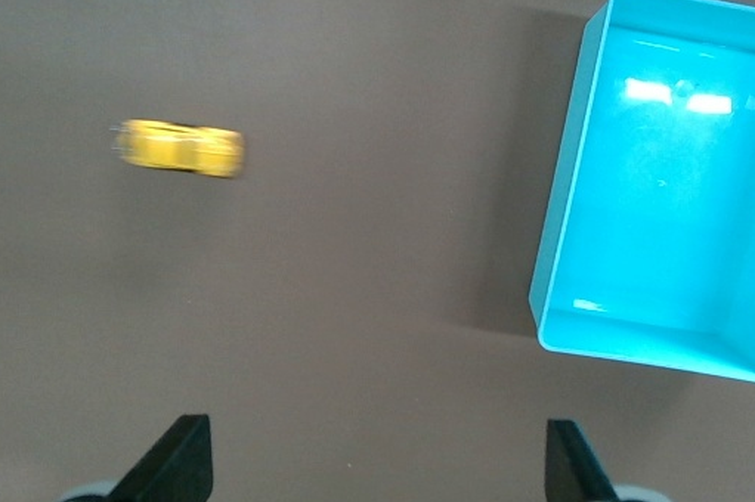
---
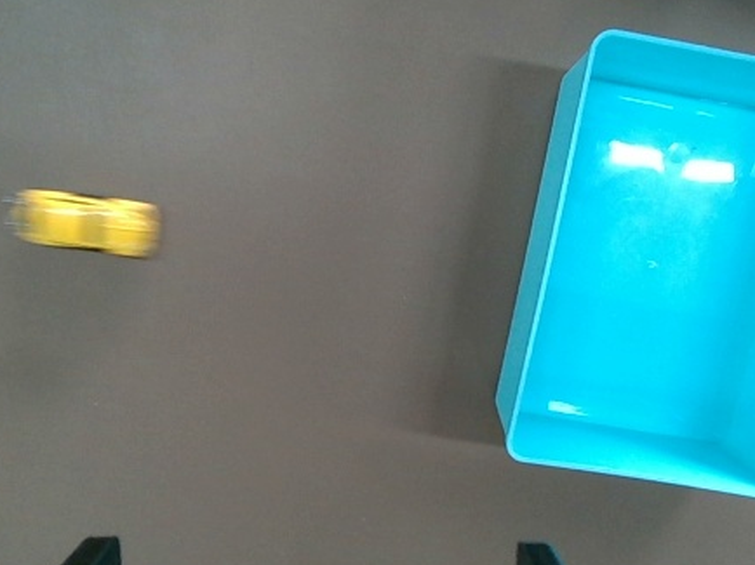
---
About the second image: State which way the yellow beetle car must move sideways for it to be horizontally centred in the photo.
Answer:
Right
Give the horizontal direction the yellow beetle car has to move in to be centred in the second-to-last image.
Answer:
Right
